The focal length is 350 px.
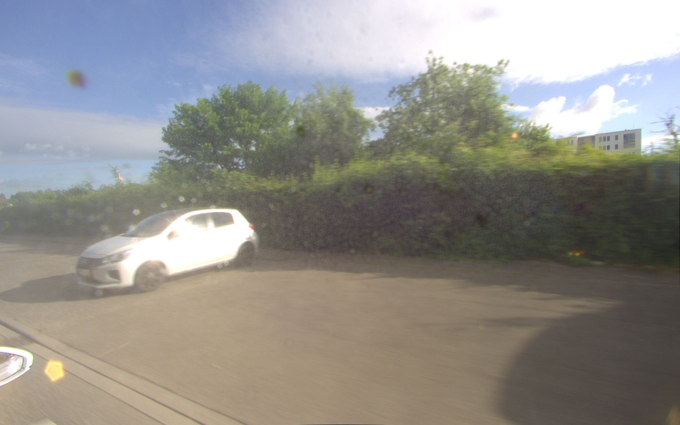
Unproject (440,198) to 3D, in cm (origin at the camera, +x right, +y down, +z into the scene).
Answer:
(247, -48, 857)

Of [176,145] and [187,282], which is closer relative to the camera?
[187,282]

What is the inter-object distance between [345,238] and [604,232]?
5884 millimetres

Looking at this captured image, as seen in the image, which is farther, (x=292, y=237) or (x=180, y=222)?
(x=292, y=237)

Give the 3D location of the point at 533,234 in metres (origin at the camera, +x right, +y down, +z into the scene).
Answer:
(4.16, 0.33, 7.48)

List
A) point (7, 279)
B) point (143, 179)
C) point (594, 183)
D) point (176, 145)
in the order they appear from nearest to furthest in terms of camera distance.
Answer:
point (594, 183)
point (7, 279)
point (143, 179)
point (176, 145)

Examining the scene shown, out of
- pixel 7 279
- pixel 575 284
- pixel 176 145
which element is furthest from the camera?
pixel 176 145

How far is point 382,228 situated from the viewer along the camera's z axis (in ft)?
30.4

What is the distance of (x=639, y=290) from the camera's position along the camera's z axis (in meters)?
5.10

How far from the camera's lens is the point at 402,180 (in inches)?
361

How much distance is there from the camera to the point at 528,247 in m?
7.52

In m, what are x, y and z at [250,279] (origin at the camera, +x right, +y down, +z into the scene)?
(-1.81, 1.18, 7.03)

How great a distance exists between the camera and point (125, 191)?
16848 millimetres

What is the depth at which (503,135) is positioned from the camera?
1084 cm

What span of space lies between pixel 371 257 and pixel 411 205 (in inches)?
63.6

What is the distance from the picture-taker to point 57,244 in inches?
658

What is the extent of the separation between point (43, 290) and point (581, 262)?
35.2 feet

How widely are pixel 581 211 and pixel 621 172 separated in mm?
999

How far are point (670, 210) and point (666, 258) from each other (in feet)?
2.82

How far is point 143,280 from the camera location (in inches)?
260

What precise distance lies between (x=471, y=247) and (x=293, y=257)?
4.56 m

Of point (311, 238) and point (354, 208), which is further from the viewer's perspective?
point (311, 238)

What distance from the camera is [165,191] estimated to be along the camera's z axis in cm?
1512
